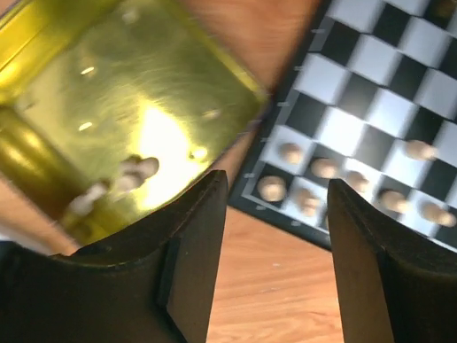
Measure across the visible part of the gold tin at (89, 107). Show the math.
Actual size ≈ 17.9 cm
Opposite edges: (11, 182), (188, 13)
Size in pixels = √((188 - 11)² + (182 - 13)²) = 245 px
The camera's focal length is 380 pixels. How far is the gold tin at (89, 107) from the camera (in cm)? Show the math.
Depth = focal length · actual size / size in pixels = 380 · 17.9 / 245 = 27.8 cm
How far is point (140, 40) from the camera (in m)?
0.307
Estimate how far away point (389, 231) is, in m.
0.091
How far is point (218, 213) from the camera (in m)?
0.129
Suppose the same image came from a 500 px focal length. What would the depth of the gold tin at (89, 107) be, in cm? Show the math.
Depth = focal length · actual size / size in pixels = 500 · 17.9 / 245 = 36.5 cm
